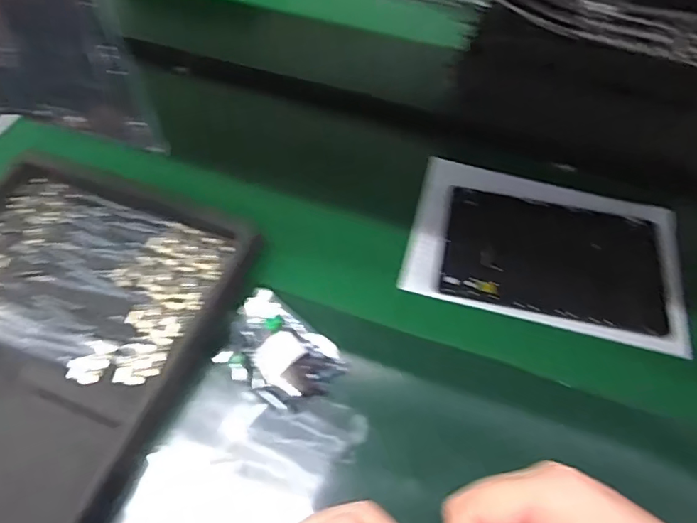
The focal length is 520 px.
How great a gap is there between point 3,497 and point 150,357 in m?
0.150

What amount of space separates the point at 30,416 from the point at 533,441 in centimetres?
43.3

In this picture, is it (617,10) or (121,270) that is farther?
(617,10)

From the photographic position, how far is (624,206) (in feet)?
1.930

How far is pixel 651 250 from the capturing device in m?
0.561

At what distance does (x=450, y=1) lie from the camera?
2.836 ft

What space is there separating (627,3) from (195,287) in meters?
0.694

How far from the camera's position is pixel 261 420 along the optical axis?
45.4 cm

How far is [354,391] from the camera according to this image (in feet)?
1.496

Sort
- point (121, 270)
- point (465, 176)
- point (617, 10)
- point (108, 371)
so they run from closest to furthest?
1. point (108, 371)
2. point (121, 270)
3. point (465, 176)
4. point (617, 10)

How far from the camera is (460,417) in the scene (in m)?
0.446

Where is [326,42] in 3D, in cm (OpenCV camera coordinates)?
(-5.0, -49.9, 117.6)

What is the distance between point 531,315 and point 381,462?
0.209 m

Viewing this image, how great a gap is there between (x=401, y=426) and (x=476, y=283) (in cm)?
17.7

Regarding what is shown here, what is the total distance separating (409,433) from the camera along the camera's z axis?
43.6cm

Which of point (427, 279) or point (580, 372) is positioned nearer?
point (580, 372)

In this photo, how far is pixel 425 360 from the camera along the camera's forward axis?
0.469 metres

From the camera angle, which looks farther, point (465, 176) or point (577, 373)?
point (465, 176)

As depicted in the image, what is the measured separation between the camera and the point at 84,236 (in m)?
0.540

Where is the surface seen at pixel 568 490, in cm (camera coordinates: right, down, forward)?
(8.8, 9.1, 20.6)

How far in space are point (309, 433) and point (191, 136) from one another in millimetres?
521

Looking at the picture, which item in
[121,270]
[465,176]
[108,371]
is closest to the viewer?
[108,371]

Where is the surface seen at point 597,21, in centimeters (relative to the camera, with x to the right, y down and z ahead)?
(32.5, -31.3, 67.4)
